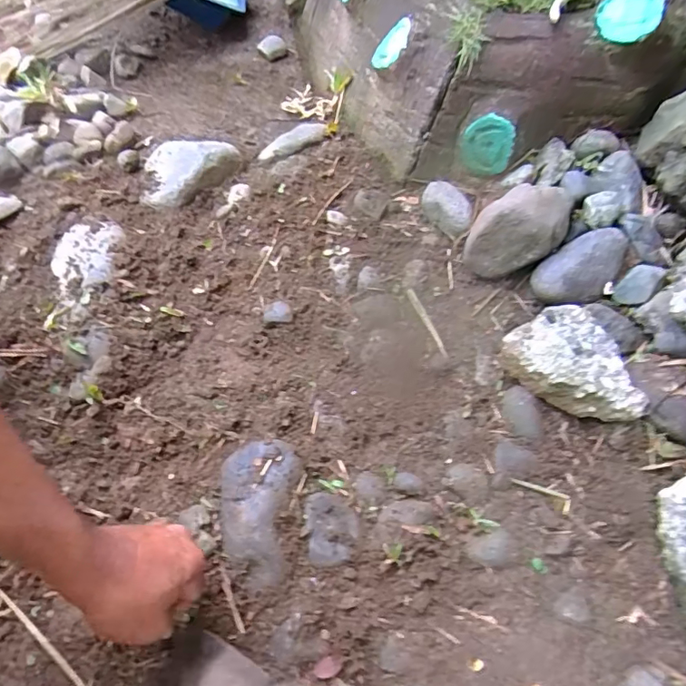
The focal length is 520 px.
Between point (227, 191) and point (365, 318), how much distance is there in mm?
263

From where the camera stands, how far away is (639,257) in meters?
0.610

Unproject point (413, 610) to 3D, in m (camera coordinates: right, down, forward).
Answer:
(0.062, 0.234, 0.460)

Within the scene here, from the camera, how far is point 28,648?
1.433ft

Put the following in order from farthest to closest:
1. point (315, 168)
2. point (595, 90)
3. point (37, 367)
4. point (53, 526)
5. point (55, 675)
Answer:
point (315, 168) > point (595, 90) > point (37, 367) > point (55, 675) > point (53, 526)

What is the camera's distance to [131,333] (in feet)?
1.860

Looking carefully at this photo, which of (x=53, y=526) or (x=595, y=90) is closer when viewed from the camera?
(x=53, y=526)

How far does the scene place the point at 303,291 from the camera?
0.624m

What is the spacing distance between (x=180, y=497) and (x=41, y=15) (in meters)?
0.844

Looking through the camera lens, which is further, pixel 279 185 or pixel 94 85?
pixel 94 85

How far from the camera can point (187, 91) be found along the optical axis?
0.856m

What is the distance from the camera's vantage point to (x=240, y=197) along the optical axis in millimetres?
689

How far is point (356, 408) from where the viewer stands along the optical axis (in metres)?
0.545

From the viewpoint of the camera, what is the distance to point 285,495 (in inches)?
18.70

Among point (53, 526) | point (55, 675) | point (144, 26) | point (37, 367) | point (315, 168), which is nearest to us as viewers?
point (53, 526)

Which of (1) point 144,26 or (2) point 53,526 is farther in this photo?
(1) point 144,26

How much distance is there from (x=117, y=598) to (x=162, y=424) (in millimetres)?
198

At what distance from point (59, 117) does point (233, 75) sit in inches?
11.62

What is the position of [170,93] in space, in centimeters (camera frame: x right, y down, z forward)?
(-27.9, -40.3, 84.6)

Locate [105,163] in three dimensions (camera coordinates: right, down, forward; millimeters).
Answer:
(-326, -246, 720)

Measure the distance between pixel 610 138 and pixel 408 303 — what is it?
0.337 metres

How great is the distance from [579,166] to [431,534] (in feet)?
1.582

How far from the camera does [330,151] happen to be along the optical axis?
743 millimetres
